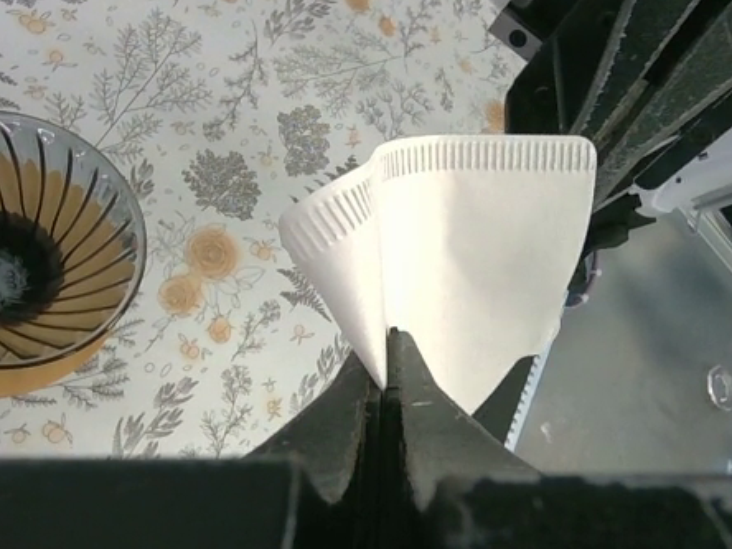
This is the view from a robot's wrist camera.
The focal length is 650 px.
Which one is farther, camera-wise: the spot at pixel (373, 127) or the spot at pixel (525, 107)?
The spot at pixel (373, 127) is more distant.
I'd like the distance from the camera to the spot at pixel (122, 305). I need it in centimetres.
28.7 centimeters from the camera.
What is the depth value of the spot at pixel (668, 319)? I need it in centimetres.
About 81.1 centimeters from the camera.
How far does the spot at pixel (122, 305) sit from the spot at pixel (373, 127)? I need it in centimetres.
My estimate is 37.9 centimeters.
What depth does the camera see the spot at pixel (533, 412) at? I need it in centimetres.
Estimated at 63.4 centimeters.
